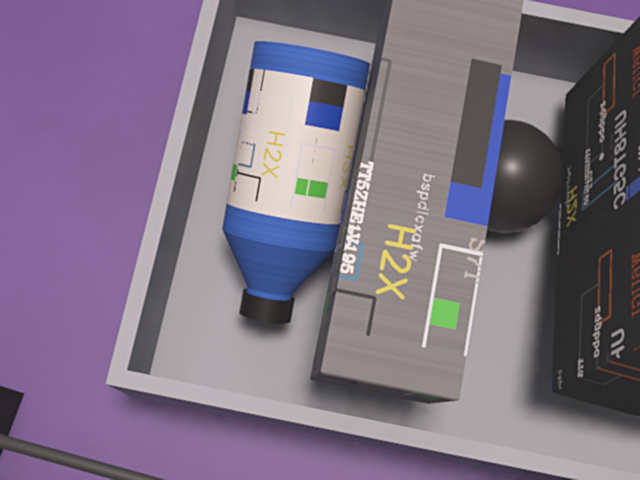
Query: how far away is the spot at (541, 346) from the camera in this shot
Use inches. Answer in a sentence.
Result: The spot at (541, 346) is at a depth of 21.7 in.
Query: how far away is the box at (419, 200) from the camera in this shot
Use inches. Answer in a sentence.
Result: The box at (419, 200) is at a depth of 17.5 in.
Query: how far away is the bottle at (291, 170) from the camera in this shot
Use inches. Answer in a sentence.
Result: The bottle at (291, 170) is at a depth of 18.9 in.
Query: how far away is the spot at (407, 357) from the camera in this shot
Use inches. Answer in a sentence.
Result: The spot at (407, 357) is at a depth of 16.9 in.
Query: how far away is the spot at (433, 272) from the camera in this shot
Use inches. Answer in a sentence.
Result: The spot at (433, 272) is at a depth of 17.3 in.
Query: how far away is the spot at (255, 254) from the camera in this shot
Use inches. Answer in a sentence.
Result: The spot at (255, 254) is at a depth of 19.4 in.
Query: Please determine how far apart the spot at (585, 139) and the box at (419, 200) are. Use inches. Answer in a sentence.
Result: The direct distance between the spot at (585, 139) and the box at (419, 200) works out to 5.2 in.
